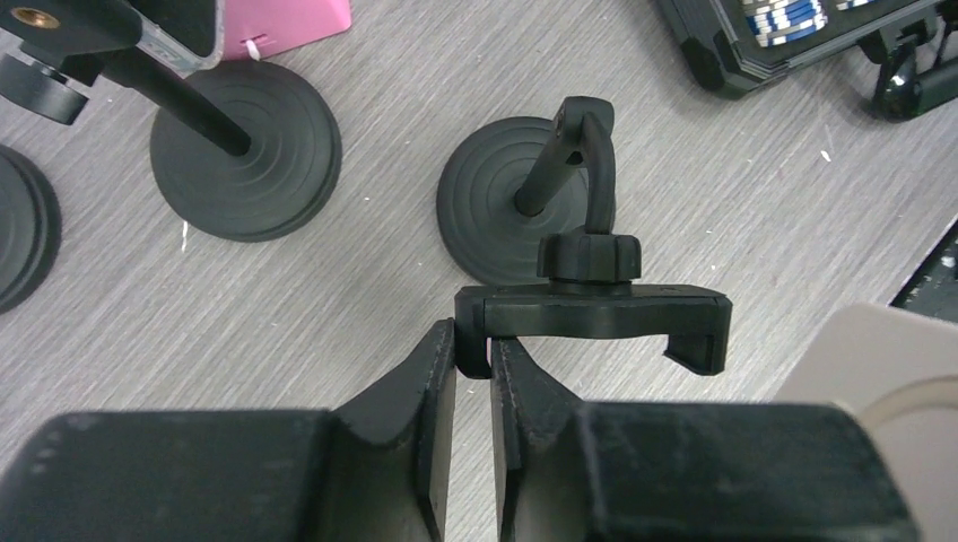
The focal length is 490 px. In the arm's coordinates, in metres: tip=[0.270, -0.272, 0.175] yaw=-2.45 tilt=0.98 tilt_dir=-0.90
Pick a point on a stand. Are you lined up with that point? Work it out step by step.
Stand: pixel (28, 198)
Where the gripper would land if lowered straight down: (468, 332)
Gap right in the image: about -0.253 m
Gap up in the image: about 0.073 m
Image right, in the arm's axes = (cos(yaw), sin(yaw)) = (cos(-2.45), sin(-2.45)) = (-0.770, -0.638)
Image up, in the arm's axes = (-sin(yaw), cos(yaw)) = (0.638, -0.770)
Move = gap right * image right + gap up * image up = -0.253 * (-0.770, -0.638) + 0.073 * (0.638, -0.770) = (0.241, 0.105) m
New position = tip + move = (0.270, -0.272) + (0.241, 0.105) = (0.511, -0.167) m
Length of the move = sqrt(0.241^2 + 0.105^2) = 0.263 m
Lined up (within 0.02 m)? 0.263 >= 0.02, so no
